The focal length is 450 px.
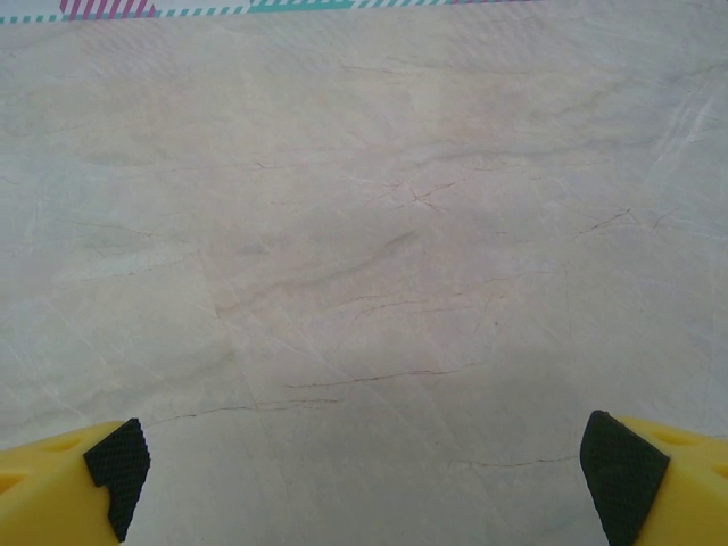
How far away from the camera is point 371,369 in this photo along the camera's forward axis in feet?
0.554

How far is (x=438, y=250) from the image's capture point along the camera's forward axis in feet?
0.661

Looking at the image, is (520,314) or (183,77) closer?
(520,314)

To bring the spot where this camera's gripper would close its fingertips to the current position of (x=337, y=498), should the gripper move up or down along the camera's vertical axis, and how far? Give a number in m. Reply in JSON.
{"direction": "down", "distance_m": 0.037}

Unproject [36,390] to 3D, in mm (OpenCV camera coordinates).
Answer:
(-124, 45, 170)

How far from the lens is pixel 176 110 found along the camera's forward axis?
0.282m

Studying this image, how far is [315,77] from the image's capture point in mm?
297

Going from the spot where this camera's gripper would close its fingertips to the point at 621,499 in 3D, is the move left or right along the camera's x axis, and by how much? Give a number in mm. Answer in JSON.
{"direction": "right", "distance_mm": 47}

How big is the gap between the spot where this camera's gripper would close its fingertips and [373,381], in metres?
0.073

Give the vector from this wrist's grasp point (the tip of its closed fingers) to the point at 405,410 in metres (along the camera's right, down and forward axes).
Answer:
(0.015, 0.013, 0.066)

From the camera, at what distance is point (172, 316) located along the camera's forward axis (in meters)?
0.188

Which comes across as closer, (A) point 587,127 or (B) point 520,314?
(B) point 520,314

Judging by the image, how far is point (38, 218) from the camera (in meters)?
0.229

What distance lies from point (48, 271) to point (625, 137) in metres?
0.303

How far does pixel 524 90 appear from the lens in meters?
0.276

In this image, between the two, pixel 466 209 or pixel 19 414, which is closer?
pixel 19 414

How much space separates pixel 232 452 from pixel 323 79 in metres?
0.240

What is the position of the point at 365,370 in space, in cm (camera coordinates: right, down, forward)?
(0.3, 3.6, 16.9)

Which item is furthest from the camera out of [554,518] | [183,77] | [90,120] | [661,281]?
[183,77]

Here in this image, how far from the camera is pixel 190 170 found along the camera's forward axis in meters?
0.246

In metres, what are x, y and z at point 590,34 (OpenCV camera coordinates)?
(0.166, -0.171, 0.315)

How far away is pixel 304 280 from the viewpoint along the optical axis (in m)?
0.196

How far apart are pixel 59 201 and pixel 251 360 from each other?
0.498ft

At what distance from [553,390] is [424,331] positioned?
0.051 m

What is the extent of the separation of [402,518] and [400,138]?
19.2 centimetres

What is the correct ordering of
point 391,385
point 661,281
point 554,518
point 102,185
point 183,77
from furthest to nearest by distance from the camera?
point 183,77 > point 102,185 > point 661,281 > point 391,385 > point 554,518

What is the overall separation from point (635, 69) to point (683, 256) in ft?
0.520
